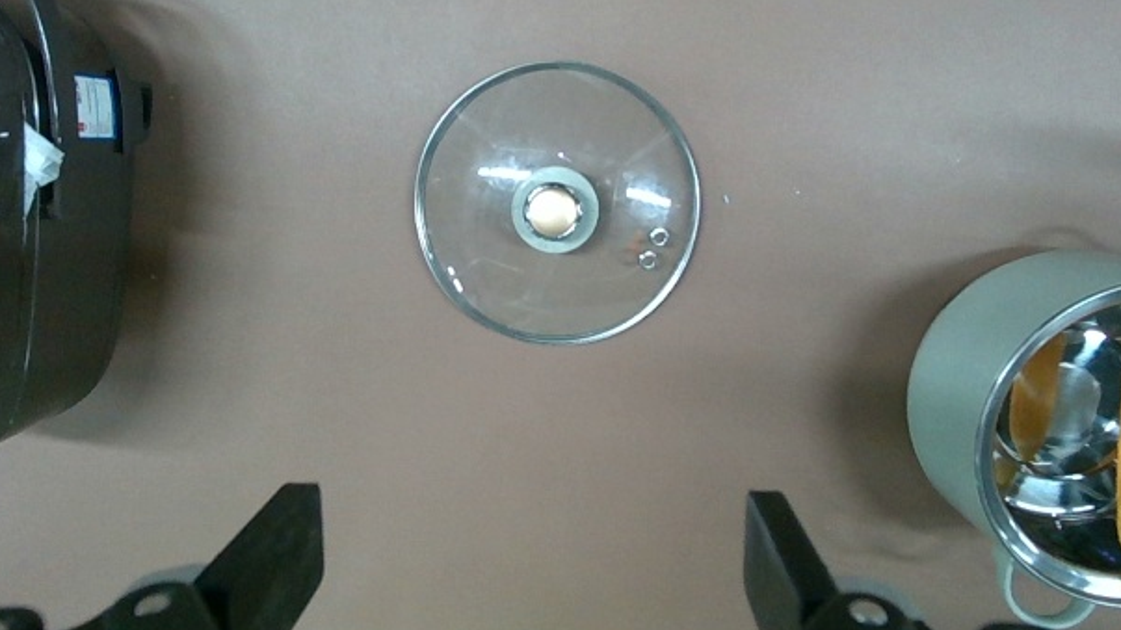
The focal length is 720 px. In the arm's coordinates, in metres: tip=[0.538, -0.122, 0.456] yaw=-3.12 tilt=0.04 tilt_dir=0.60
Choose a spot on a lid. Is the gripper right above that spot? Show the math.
Lid: pixel (556, 203)
Where the gripper would land: (586, 270)
Gap right in the picture ≈ -0.021 m
Gap up in the picture ≈ 0.059 m
Picture right, in the arm's axes = (cos(yaw), sin(yaw)) = (cos(-3.12), sin(-3.12)) = (-1.000, -0.022)
Picture up, in the arm's axes = (-sin(yaw), cos(yaw)) = (0.022, -1.000)
Move = gap right * picture right + gap up * picture up = -0.021 * (-1.000, -0.022) + 0.059 * (0.022, -1.000) = (0.022, -0.059) m
Target = tip + move = (0.538, -0.122) + (0.022, -0.059) = (0.560, -0.181) m
Length of the move = sqrt(0.022^2 + (-0.059)^2) = 0.063 m
Lined up (within 0.02 m)? 0.063 >= 0.02, so no
